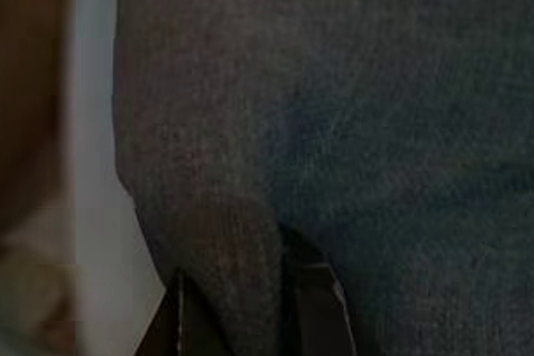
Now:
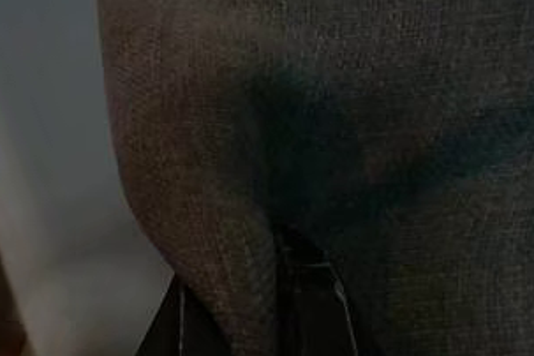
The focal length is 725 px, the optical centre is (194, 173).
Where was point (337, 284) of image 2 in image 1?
on the gripper
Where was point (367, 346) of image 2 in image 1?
on the gripper
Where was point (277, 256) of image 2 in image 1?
on the gripper
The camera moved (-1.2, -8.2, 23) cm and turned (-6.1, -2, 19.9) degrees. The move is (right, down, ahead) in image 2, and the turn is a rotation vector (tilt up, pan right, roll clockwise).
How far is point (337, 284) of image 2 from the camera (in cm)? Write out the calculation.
In image 1: it moves with the camera, so can't triangulate
Depth by eye ≈ 7.8 cm
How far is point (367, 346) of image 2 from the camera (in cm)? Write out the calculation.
In image 1: it moves with the camera, so can't triangulate
Depth by eye ≈ 7.2 cm
